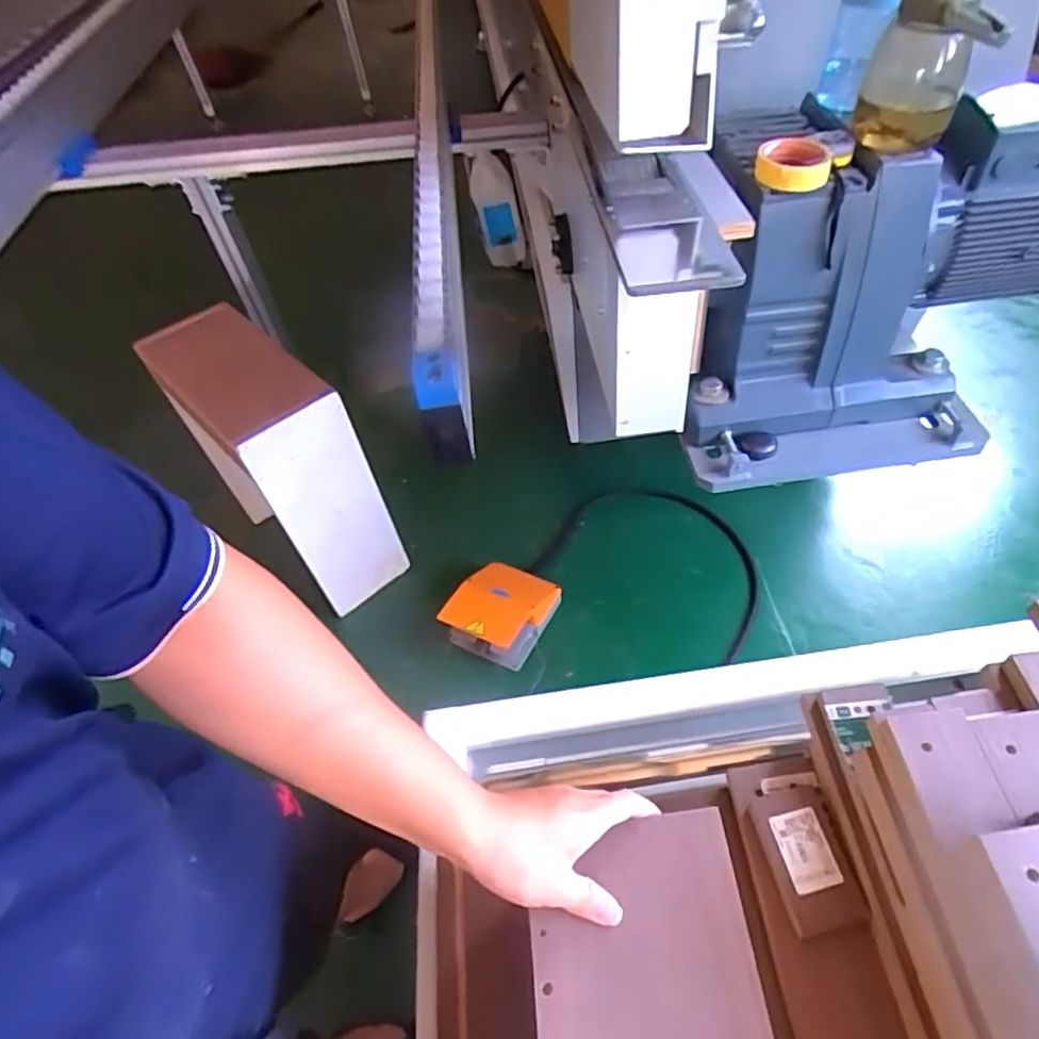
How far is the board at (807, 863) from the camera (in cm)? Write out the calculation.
Edges: (779, 789), (835, 930)
Actual size ≈ 12.7 cm
Size in the image = sqrt((835 - 779)^2 + (930 - 789)^2) = 152 px
Focal length ≈ 660 px
Distance = focal length * actual size / size in the image = 660 * 12.7 / 152 = 55.1 cm
